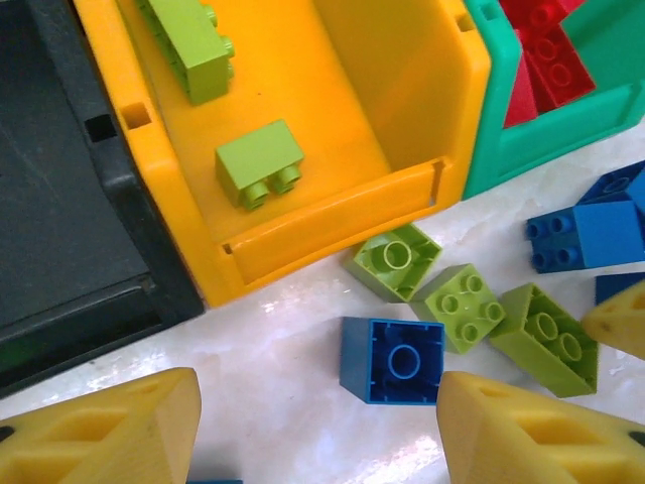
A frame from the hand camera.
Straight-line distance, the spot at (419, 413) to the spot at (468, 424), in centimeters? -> 12.8cm
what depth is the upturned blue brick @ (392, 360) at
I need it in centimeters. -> 16.3cm
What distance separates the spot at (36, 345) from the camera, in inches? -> 5.2in
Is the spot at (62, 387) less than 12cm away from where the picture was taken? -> no
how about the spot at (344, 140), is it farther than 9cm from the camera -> yes
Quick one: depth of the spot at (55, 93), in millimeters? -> 178mm
